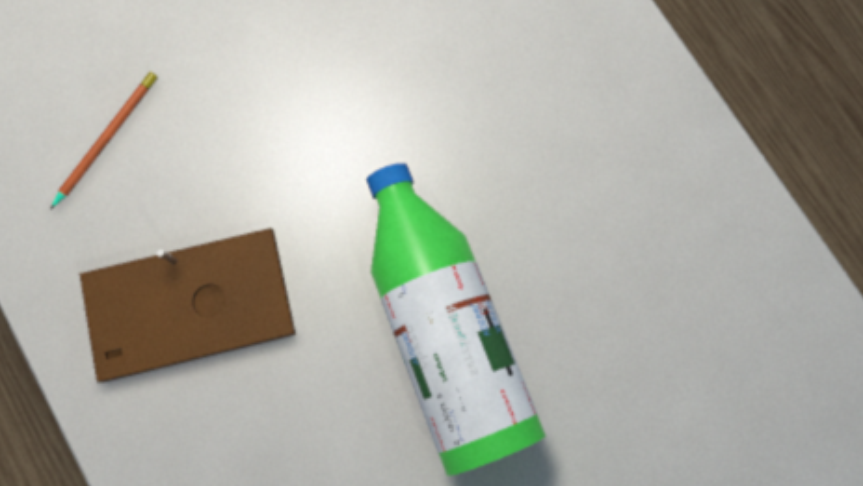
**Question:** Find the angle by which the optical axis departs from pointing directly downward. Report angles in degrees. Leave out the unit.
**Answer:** 12

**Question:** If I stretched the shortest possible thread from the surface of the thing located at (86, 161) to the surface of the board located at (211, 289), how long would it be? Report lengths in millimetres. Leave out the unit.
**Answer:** 53

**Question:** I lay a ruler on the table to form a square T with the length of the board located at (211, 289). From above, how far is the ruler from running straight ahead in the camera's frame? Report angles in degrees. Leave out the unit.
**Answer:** 14

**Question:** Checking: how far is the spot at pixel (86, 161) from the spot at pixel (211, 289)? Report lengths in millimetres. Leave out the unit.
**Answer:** 129

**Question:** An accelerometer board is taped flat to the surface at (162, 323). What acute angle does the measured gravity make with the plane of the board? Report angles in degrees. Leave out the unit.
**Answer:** 90

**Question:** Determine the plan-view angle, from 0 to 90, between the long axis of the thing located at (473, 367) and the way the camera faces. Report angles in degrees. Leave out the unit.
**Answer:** 21

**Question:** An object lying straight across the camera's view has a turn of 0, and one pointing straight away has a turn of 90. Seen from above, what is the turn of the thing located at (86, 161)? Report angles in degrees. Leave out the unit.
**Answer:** 57

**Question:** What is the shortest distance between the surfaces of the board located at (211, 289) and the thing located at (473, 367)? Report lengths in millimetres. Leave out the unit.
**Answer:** 63

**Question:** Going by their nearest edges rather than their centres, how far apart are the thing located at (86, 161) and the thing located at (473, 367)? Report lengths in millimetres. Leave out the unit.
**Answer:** 179

